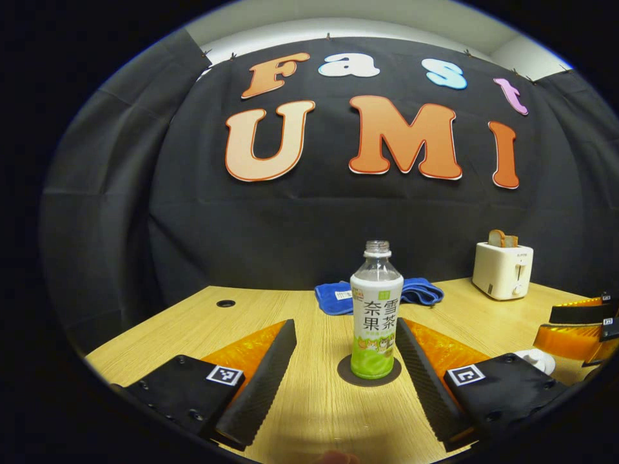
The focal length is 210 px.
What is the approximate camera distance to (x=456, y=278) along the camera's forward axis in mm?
515

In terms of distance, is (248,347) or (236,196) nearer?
(248,347)

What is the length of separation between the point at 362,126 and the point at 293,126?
0.18 m

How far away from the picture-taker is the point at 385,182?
1.577 ft

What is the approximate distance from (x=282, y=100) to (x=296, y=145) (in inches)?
8.23

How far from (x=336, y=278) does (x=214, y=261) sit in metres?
0.38

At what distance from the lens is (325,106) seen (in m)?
0.48

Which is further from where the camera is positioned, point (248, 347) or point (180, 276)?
point (180, 276)

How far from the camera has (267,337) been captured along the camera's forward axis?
115 mm

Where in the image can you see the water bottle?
(376, 309)

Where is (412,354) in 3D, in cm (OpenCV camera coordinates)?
(5.6, 8.1, 8.8)

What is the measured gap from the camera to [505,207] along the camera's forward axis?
0.42 metres

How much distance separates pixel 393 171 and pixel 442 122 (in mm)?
245

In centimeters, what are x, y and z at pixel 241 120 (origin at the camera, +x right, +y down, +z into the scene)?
(-22.4, -38.3, 52.3)

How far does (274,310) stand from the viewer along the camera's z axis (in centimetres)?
45.4

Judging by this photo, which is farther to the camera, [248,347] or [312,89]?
[312,89]

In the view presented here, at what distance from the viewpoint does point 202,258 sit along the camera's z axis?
23.25 inches

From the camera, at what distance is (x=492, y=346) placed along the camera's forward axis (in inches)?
6.63

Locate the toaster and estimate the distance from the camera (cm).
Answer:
(502, 270), 31.7 cm
